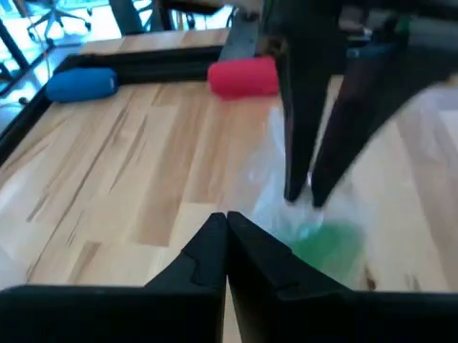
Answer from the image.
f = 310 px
[INFO] the blue roll at [83, 84] real width: 1.9in
[INFO] the blue roll at [83, 84] span: 4.6in
[INFO] closer to viewer the blue roll at [83, 84] vs the red roll at [239, 77]: The red roll
